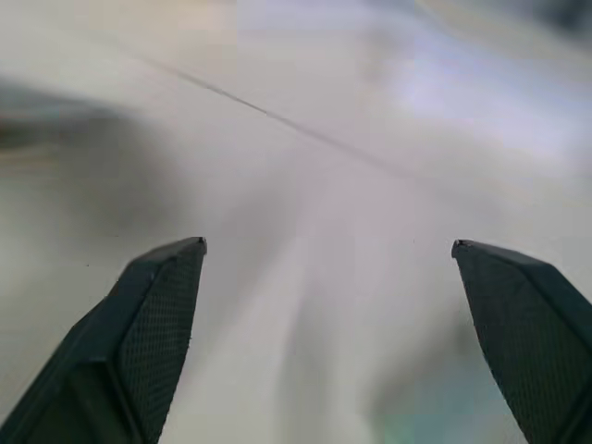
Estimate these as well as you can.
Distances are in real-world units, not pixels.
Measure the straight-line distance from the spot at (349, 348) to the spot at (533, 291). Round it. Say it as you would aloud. four inches
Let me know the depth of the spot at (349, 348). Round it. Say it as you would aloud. seven inches
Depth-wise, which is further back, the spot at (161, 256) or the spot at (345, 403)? the spot at (345, 403)
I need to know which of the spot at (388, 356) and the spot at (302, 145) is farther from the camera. the spot at (302, 145)
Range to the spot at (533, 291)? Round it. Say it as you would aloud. three inches
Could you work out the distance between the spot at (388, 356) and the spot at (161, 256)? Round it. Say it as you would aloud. five inches
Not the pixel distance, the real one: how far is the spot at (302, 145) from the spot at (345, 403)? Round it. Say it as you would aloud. seven inches
